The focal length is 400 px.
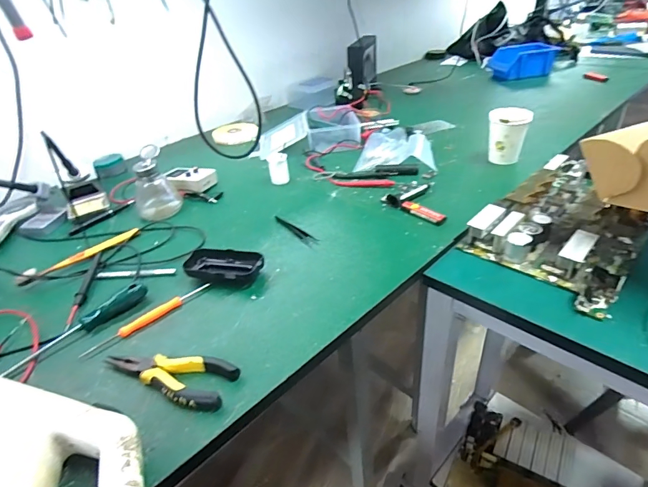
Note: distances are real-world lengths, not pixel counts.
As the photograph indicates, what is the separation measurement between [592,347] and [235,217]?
1.798 ft

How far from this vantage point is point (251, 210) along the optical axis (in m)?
0.728

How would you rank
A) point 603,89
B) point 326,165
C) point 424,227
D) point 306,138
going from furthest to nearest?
point 603,89
point 306,138
point 326,165
point 424,227

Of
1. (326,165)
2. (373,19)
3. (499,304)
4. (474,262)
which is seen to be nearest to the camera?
(499,304)

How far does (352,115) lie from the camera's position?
103.4 centimetres

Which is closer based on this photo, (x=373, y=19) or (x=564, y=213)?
(x=564, y=213)

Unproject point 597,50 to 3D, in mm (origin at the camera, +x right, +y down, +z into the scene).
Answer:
(1054, -739, 1574)

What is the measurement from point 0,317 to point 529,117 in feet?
2.988

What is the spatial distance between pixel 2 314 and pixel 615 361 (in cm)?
75.0

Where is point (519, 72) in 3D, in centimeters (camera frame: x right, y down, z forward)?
(64.1, -55.7, 133.9)

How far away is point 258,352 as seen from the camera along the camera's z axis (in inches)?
17.50

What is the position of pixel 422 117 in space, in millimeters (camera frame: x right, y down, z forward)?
(266, -340, 1101)

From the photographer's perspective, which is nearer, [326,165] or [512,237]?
[512,237]

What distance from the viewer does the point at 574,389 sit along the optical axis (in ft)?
3.969

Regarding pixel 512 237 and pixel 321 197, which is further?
pixel 321 197

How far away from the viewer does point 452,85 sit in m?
1.387

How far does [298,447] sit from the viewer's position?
3.685 ft

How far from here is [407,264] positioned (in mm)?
553

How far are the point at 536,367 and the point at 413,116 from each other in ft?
2.901

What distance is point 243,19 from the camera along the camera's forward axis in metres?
1.038

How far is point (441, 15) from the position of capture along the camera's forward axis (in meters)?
1.751

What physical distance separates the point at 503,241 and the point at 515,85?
1.039 m

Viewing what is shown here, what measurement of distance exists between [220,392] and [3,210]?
0.732 m
